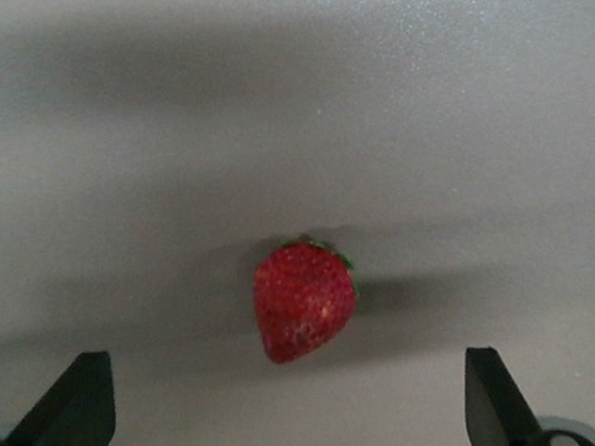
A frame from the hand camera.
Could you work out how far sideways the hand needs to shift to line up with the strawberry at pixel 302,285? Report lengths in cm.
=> right 0.3 cm
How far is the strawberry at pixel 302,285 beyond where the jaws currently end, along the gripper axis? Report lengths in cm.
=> 1.1 cm
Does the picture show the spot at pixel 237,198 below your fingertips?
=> no
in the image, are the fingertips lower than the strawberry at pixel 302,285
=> yes
